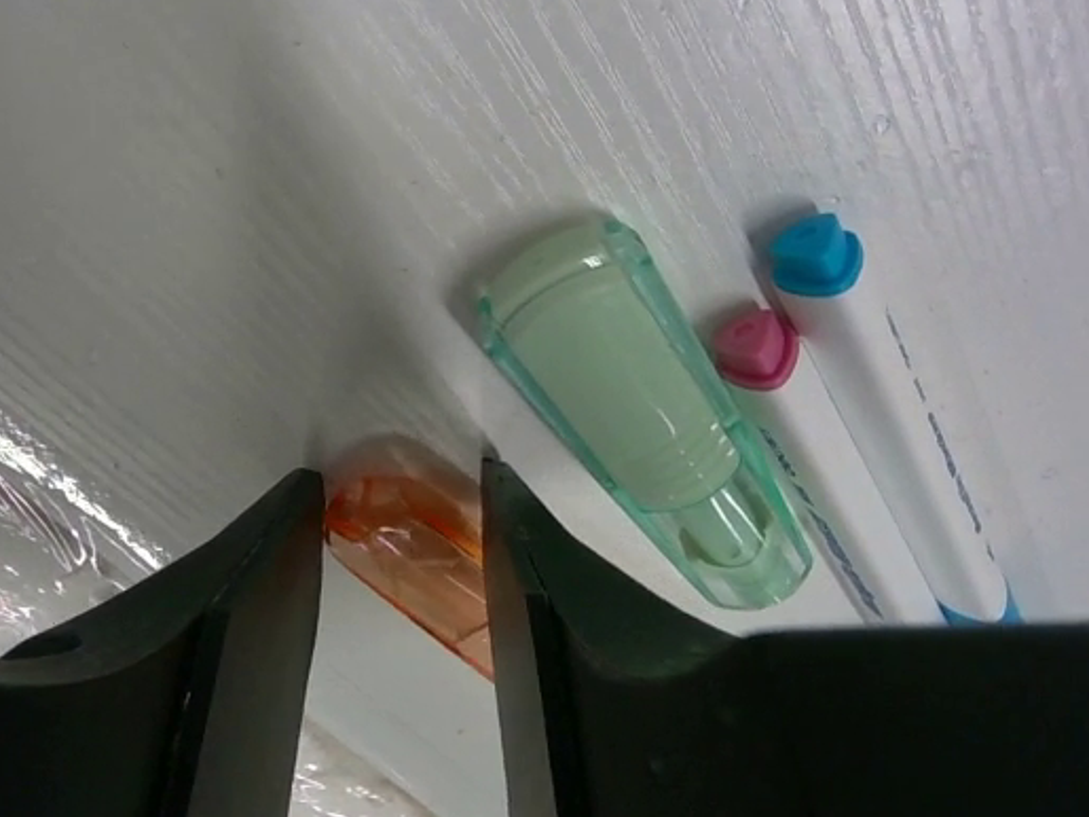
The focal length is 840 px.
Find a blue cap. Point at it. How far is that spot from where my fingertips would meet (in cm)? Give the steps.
Where the fingertips would meet: pixel (402, 484), depth ≈ 14.9 cm
Blue cap: pixel (815, 255), depth ≈ 11.7 cm
Forward = object depth − fingertip depth = 11.7 − 14.9 = -3.2 cm
Right of the fingertips ≈ 5.9 cm
Down from the fingertips ≈ -3.6 cm
Distance = √(forward² + right² + down²) = √((-3.2)² + 5.9² + (-3.6)²) = 7.6 cm
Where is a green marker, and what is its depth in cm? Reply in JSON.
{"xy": [584, 327], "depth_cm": 11.8}
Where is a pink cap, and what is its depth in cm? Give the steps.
Pixel: (758, 343)
Opposite edges: (713, 350), (798, 350)
Apparent size = 798 − 713 = 85 px
True size ≈ 1.2 cm
Distance = focal length × true size ÷ apparent size = 840 × 1.2 ÷ 85 = 11.9 cm
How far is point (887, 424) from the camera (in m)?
0.138
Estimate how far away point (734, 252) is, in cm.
12.3
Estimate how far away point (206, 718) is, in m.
0.069
